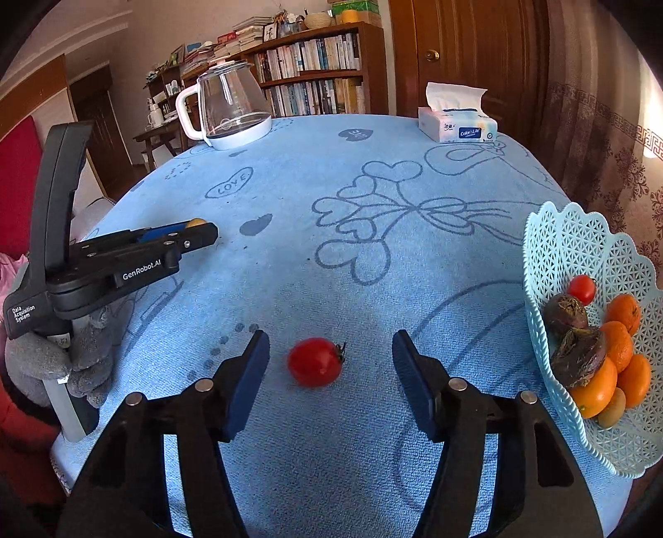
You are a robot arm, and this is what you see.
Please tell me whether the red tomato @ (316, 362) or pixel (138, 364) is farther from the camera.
pixel (138, 364)
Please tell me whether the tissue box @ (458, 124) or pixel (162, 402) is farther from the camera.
tissue box @ (458, 124)
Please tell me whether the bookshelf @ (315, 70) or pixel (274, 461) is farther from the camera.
bookshelf @ (315, 70)
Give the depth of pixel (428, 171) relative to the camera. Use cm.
28.2
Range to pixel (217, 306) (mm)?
182
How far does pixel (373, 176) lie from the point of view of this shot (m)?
0.286
